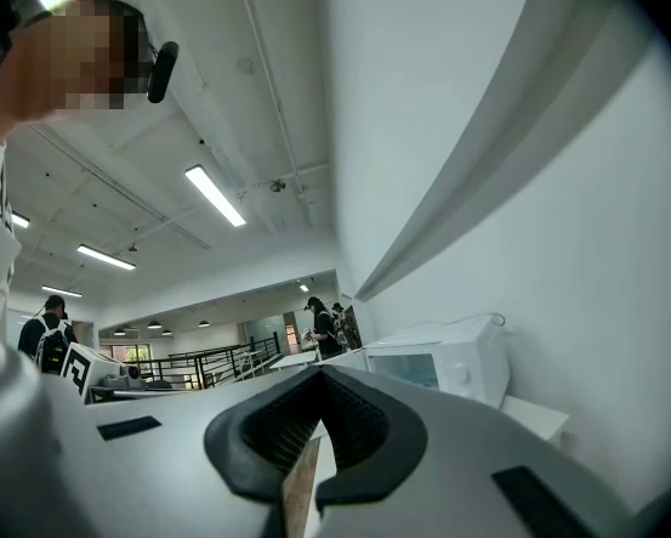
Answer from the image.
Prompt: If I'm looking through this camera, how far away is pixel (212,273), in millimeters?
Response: 3446 mm.

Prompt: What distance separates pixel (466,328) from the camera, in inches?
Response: Maybe 17.9 in.

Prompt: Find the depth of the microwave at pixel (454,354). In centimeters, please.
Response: Close to 37.8 cm.

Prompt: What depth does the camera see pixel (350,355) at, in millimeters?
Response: It's roughly 650 mm from the lens.

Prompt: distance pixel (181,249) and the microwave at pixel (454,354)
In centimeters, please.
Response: About 509.8 cm, straight-line.

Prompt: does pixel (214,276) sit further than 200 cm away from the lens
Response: Yes.

